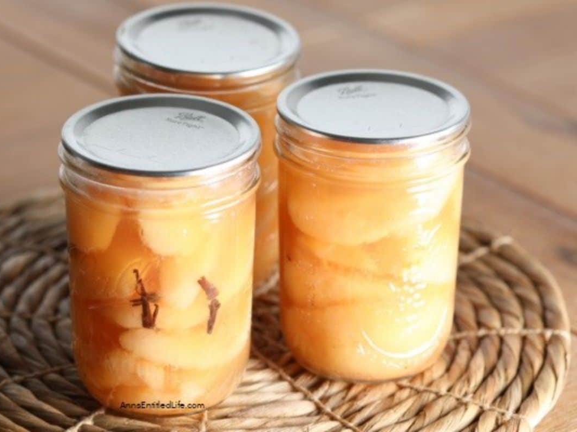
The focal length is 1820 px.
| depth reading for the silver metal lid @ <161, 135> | 77.8 cm. |
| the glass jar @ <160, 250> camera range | 74.9 cm. |
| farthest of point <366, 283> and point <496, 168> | Point <496, 168>. |
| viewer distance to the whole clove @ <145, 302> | 75.7 cm. |
